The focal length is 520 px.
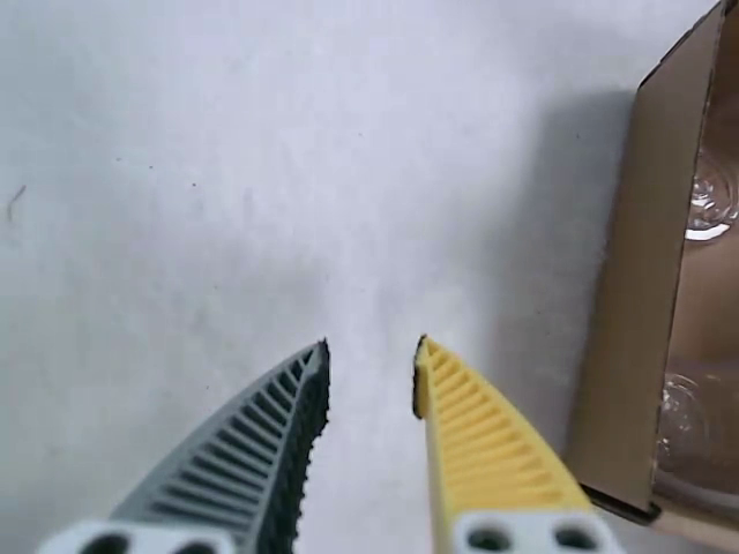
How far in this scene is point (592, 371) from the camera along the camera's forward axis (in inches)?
6.58

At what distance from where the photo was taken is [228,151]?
0.609 feet

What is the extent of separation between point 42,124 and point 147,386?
10.1 cm

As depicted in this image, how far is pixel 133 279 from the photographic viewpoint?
0.175 meters

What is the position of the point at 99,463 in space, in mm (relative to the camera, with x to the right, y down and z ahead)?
(-84, 58, 163)

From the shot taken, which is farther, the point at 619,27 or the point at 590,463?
the point at 619,27

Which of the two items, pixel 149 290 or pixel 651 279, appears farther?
pixel 149 290

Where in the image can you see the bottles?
(699, 196)

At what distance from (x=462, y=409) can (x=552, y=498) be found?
0.086 ft

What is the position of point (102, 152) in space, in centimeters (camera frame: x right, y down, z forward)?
(-9.4, -4.4, 18.4)

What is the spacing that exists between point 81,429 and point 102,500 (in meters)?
0.023

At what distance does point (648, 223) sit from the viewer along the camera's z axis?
6.16 inches

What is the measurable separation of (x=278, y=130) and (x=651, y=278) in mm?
130

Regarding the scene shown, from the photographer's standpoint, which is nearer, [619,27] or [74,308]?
[74,308]

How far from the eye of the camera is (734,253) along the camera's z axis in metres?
0.181

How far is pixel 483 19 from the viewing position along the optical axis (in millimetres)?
200

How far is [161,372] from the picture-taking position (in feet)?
0.556

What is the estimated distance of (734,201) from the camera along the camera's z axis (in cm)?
18.3
